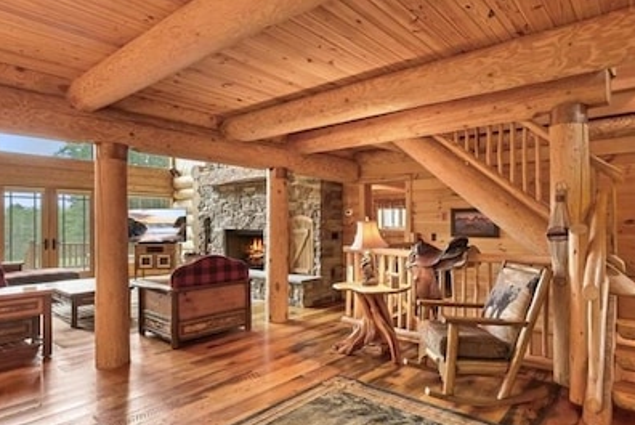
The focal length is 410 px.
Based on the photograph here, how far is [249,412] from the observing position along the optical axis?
9.52 ft

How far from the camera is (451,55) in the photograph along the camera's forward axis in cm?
282

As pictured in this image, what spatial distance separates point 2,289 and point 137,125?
2295mm

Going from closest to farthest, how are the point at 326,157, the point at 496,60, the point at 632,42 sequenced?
the point at 632,42, the point at 496,60, the point at 326,157

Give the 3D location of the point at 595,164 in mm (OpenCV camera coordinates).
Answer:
(2268, -392, 3112)

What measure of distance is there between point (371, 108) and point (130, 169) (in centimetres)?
855

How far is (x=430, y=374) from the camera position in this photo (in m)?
3.55

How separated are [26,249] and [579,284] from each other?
10101mm

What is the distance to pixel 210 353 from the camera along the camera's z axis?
168 inches

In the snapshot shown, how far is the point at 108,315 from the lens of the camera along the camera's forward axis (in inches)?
155

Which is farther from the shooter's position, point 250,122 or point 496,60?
point 250,122

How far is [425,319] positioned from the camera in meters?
3.89

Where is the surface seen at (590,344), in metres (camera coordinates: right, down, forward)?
(1.87, 0.90, 2.62)

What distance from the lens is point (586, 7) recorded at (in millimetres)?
2108

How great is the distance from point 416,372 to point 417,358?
1.13 ft

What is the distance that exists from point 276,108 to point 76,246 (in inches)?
307

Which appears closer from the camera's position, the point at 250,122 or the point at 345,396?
the point at 345,396

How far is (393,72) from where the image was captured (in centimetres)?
317

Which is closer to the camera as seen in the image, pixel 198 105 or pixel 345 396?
pixel 345 396

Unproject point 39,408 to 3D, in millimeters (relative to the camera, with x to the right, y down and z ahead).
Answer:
(-1978, 1407, 3134)

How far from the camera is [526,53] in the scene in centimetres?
244

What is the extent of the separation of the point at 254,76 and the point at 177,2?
3.66 ft

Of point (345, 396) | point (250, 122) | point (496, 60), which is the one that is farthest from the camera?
point (250, 122)
